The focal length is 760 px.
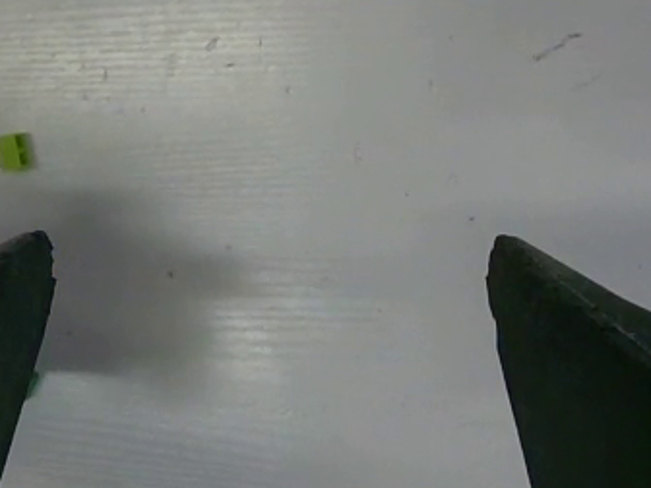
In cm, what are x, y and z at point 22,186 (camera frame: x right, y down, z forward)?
(-13.6, -2.6, 33.5)

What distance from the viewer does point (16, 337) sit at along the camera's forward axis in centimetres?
13.2

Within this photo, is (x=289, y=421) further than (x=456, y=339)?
Yes

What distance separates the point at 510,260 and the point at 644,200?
0.541 feet

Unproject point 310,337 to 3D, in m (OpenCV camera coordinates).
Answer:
(-0.006, 0.038, 0.318)

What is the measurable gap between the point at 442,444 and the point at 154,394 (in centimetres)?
12.5

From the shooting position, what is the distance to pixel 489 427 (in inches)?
12.16

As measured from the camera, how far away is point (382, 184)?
0.299m

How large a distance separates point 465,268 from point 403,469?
0.287ft

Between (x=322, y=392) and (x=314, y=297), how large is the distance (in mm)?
40

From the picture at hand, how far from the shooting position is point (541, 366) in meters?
0.121

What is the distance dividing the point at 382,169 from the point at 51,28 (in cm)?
15.6

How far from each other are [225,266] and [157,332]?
44 millimetres

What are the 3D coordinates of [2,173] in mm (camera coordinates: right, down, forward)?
(-146, -32, 336)

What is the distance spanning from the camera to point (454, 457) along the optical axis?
0.315 m

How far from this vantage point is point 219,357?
32.9 centimetres

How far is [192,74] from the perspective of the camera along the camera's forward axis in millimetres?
307

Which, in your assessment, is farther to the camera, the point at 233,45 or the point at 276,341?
the point at 276,341

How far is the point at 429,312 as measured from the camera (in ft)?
1.001

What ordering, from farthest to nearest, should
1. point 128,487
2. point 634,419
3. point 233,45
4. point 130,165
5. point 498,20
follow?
point 128,487, point 130,165, point 233,45, point 498,20, point 634,419

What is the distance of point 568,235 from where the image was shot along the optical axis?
0.287 metres

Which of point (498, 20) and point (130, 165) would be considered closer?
point (498, 20)

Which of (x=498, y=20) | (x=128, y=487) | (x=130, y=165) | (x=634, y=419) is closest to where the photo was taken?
(x=634, y=419)
